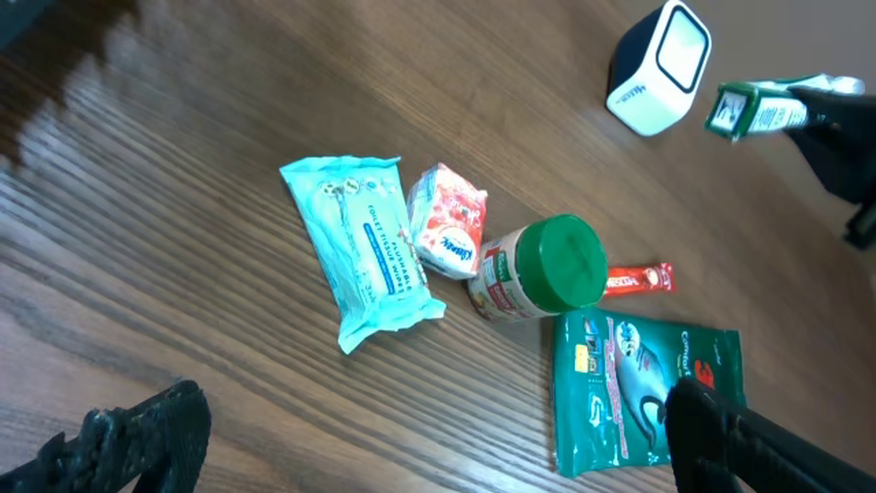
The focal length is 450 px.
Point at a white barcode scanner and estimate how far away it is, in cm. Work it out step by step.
Location: (664, 48)
Endpoints: (616, 52), (699, 81)
Size in the image = √((699 - 616)² + (81 - 52)²) = 88 px
Actual size ≈ 10.1 cm
Depth = focal length × actual size / size in the image = 450 × 10.1 / 88 = 51.6 cm
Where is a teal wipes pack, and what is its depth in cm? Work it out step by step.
Location: (345, 186)
Endpoints: (337, 157), (395, 330)
Size in the image = √((395 - 337)² + (330 - 157)²) = 182 px
Actual size ≈ 11.9 cm
Depth = focal length × actual size / size in the image = 450 × 11.9 / 182 = 29.4 cm
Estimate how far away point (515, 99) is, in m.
0.440
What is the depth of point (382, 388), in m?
0.294
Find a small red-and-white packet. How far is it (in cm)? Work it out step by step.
Location: (445, 200)
Endpoints: (436, 270), (452, 171)
Size in the image = √((452 - 436)² + (270 - 171)²) = 100 px
Actual size ≈ 7.4 cm
Depth = focal length × actual size / size in the image = 450 × 7.4 / 100 = 33.3 cm
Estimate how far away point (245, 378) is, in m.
0.253
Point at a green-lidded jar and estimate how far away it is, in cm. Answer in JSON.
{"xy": [539, 280], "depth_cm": 28.6}
